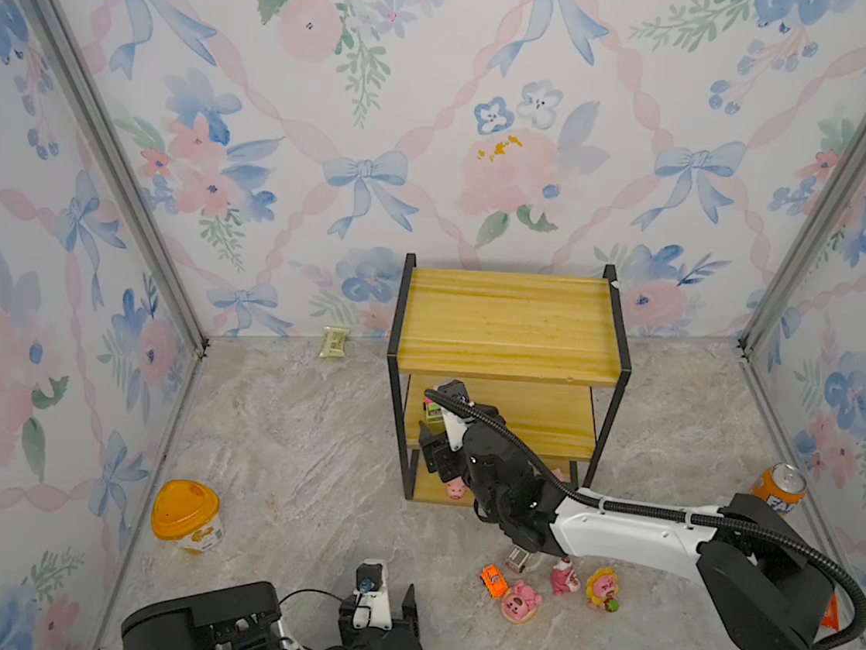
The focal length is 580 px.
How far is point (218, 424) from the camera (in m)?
1.09
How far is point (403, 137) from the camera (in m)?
0.93
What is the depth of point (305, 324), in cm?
122.3
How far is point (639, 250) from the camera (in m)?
1.09
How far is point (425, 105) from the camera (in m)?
0.90
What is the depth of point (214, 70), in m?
0.85
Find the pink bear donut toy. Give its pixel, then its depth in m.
(520, 606), 0.846 m
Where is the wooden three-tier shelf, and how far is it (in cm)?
(551, 351), 74.6 cm
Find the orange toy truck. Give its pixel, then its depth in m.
(491, 577), 0.884 m
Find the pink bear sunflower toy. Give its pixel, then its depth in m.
(603, 588), 0.847 m
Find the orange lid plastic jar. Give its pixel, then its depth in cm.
(185, 512), 85.4 cm
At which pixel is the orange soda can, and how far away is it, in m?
(781, 486), 0.883 m
